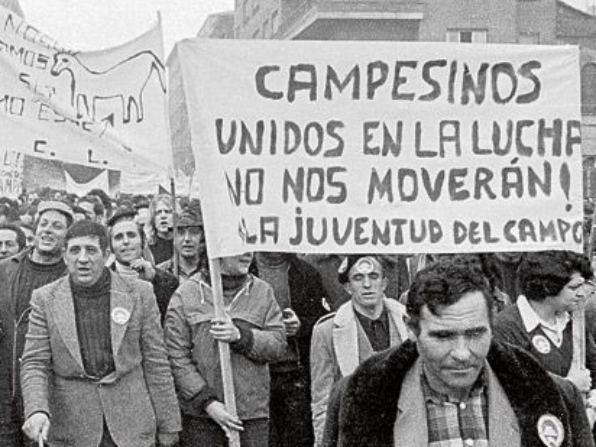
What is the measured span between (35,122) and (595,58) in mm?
45167

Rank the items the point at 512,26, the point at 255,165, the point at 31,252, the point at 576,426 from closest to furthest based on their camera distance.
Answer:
the point at 576,426, the point at 255,165, the point at 31,252, the point at 512,26

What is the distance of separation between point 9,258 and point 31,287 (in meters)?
0.53

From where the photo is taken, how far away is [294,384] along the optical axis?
609 cm

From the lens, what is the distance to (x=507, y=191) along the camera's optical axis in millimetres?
4817

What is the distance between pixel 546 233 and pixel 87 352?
2266 mm

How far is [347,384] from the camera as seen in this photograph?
3422 mm

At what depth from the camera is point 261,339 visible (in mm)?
5371

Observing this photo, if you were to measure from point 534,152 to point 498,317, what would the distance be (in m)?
0.78

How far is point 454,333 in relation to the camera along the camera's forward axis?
322 cm

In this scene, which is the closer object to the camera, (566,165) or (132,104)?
(566,165)

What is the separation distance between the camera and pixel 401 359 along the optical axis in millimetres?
3357

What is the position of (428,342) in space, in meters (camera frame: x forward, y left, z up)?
(3.26, -0.39, -0.37)

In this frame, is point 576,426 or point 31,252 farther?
point 31,252

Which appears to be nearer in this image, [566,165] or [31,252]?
[566,165]

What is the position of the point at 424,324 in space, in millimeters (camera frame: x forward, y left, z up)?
(3268, -379, -318)

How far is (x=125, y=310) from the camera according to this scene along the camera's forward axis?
5153 millimetres

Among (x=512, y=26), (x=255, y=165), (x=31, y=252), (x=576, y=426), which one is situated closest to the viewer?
(x=576, y=426)

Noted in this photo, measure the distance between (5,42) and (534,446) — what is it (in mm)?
5106

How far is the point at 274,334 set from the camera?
5445mm

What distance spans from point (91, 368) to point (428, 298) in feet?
7.78

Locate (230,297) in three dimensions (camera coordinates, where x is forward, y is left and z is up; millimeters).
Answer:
(5607, 381, -411)

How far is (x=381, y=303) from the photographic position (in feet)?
18.5
